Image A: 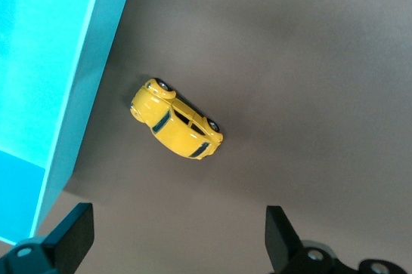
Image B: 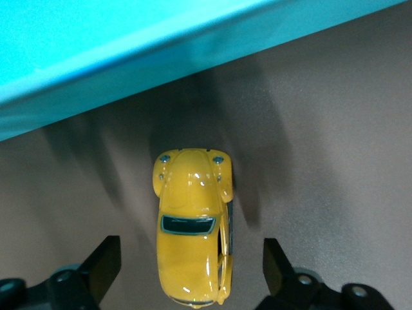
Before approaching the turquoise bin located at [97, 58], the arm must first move 2.5 cm to the left and 10.1 cm up.
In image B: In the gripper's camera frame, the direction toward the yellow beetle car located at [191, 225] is up.
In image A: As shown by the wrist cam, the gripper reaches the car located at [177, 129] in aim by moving up.
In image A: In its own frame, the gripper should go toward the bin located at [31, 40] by 16.5 cm to the left and 12.4 cm up.
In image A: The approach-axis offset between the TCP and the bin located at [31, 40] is 15.0 cm.
